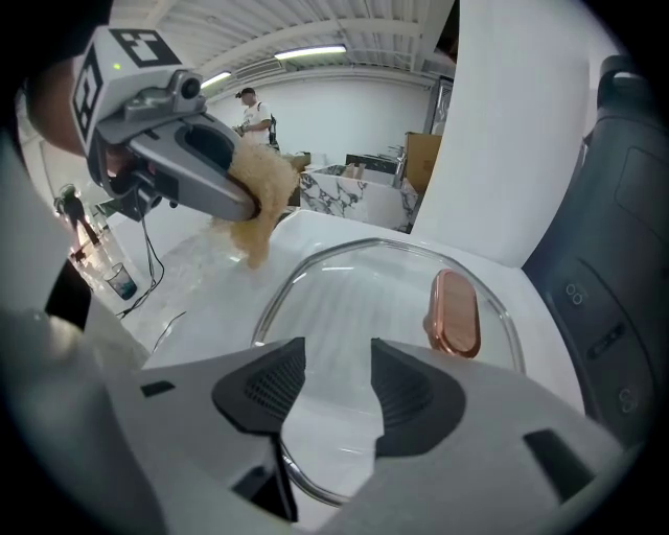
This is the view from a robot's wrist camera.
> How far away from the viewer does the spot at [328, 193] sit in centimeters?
61.0 centimetres
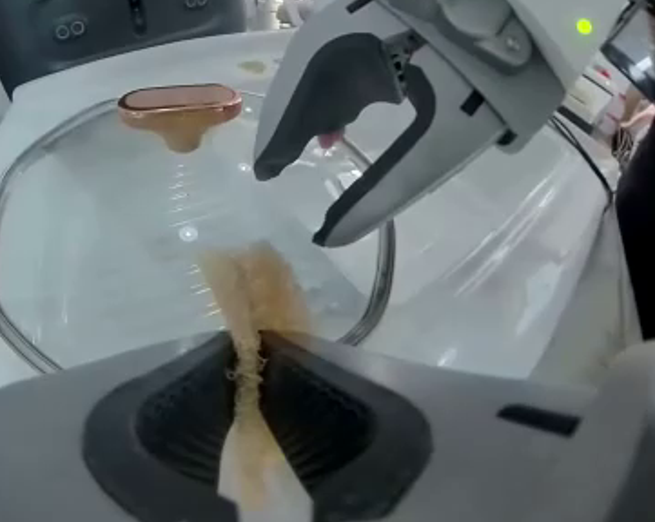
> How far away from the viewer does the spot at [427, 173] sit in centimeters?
11.3 centimetres
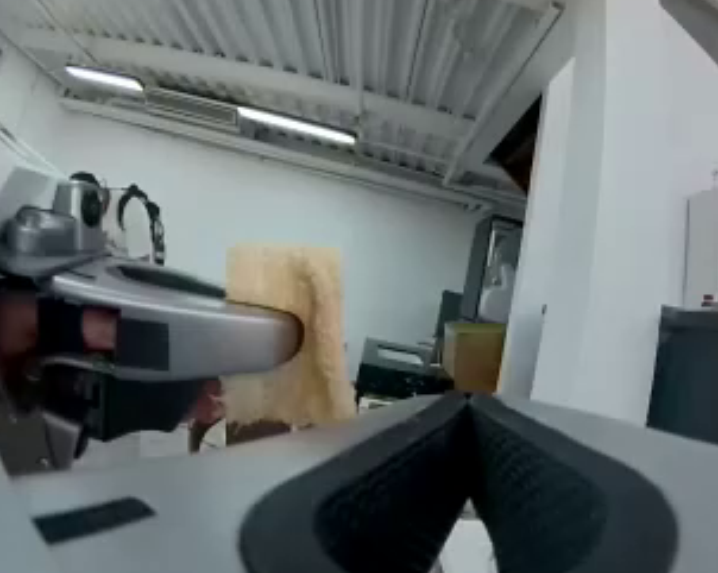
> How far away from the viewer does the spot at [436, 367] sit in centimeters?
217.9 centimetres
